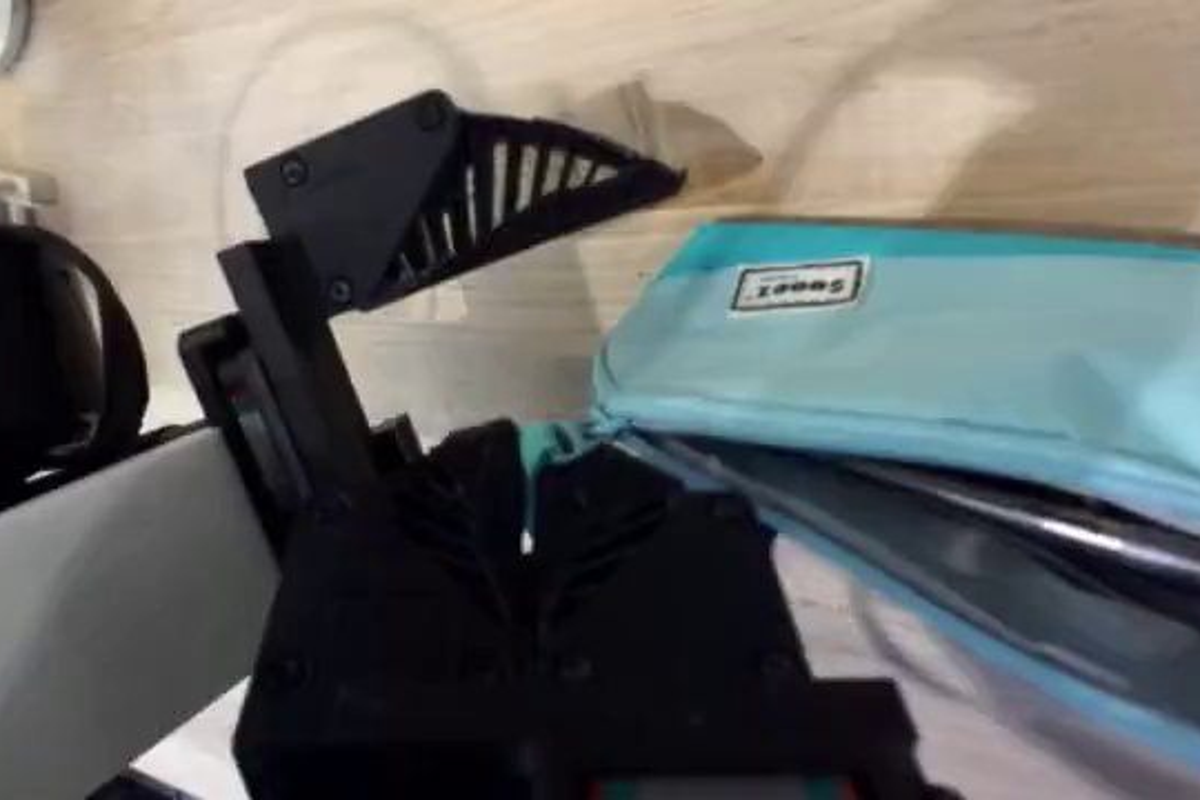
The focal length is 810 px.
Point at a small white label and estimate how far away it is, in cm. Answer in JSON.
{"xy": [818, 285], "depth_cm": 22.5}
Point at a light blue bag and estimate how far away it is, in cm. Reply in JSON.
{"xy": [1003, 354], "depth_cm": 19.6}
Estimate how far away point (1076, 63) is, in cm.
21.2
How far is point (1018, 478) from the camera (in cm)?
19.1
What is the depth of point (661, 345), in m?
0.23
